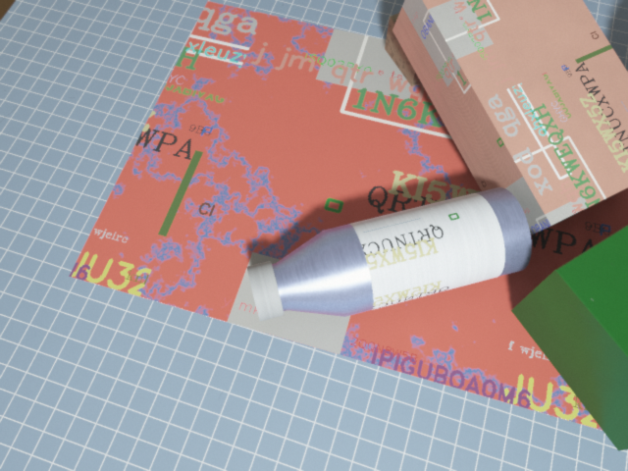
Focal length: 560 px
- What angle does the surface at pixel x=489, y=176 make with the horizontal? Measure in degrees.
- 90°
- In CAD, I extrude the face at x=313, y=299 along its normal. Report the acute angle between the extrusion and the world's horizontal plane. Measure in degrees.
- 32°
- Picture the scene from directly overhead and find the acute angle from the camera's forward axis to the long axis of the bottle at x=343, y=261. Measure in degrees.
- 75°
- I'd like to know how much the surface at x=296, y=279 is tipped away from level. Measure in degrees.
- 24°
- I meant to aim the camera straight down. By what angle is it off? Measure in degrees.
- 25°
